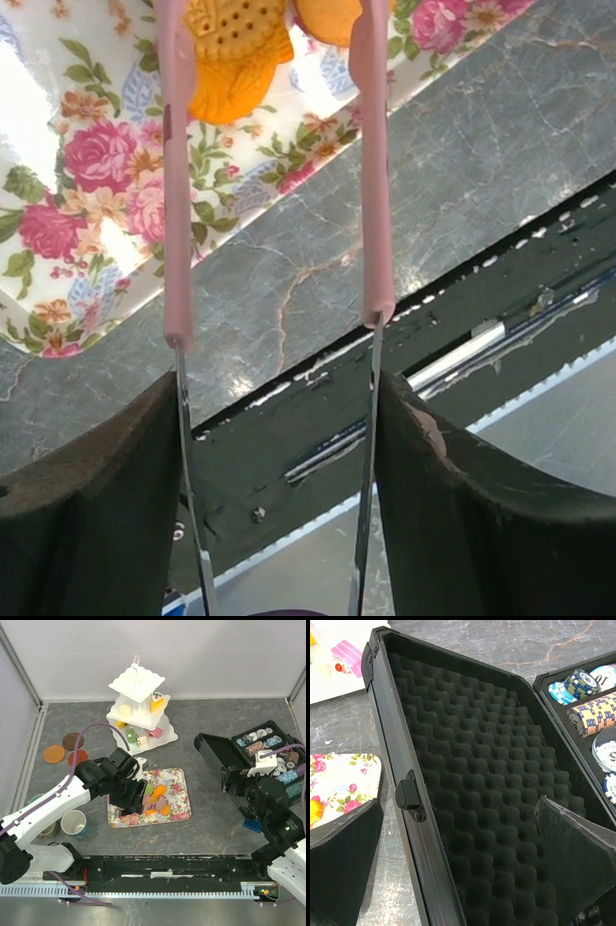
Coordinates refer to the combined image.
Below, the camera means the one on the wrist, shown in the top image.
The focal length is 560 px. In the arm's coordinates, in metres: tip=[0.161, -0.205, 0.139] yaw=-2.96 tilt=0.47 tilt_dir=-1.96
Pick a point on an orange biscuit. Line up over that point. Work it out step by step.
Orange biscuit: pixel (235, 50)
Where the gripper would land: (208, 228)
Gap right in the picture ≈ 0.011 m
Gap up in the picture ≈ 0.075 m
Picture right, in the arm's axes = (cos(yaw), sin(yaw)) = (cos(-2.96), sin(-2.96)) = (-0.984, -0.181)
Picture up, in the arm's axes = (-sin(yaw), cos(yaw)) = (0.181, -0.984)
Move = gap right × picture right + gap up × picture up = 0.011 × (-0.984, -0.181) + 0.075 × (0.181, -0.984) = (0.003, -0.076) m
New position = tip + move = (0.161, -0.205) + (0.003, -0.076) = (0.164, -0.281) m
Distance to move = √(0.003² + (-0.076)²) = 0.076 m
Already lined up (within 0.02 m)? 0.076 ≥ 0.02, so no
